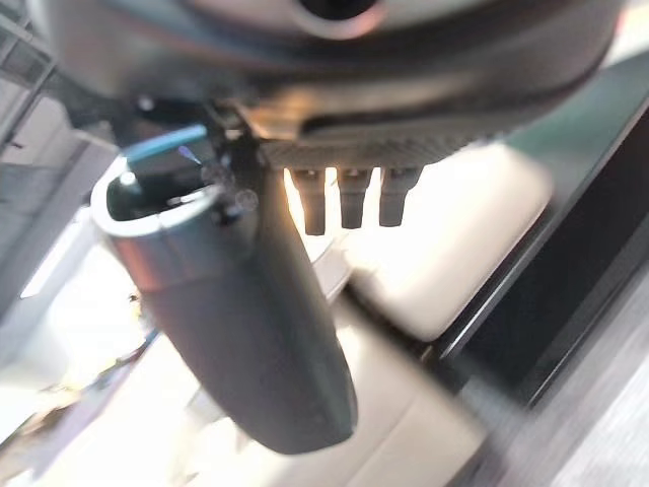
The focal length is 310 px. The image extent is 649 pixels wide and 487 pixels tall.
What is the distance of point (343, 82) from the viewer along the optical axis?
0.05 metres

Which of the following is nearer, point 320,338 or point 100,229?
point 100,229

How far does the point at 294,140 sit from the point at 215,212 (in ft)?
0.07

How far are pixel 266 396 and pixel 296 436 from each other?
0.02 metres

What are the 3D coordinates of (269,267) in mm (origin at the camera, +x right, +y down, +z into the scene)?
(-12, 4, 68)

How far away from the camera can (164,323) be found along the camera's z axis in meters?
0.07

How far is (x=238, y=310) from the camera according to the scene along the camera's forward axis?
0.07 meters

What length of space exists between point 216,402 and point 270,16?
8.5 cm

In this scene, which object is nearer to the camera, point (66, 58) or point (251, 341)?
point (66, 58)

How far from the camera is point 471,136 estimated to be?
0.06m

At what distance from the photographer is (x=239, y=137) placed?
0.06m

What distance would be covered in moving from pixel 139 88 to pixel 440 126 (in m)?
0.05

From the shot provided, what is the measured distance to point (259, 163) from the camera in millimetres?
64

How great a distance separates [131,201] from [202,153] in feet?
0.06

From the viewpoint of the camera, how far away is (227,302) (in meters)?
0.07

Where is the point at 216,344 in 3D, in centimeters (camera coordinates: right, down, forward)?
(-2.5, 2.2, 7.2)

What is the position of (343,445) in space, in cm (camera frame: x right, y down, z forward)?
(3.7, 33.0, 51.9)

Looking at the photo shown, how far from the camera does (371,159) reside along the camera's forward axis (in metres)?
0.07

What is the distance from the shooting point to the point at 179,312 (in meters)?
0.07

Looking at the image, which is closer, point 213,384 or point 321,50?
point 321,50
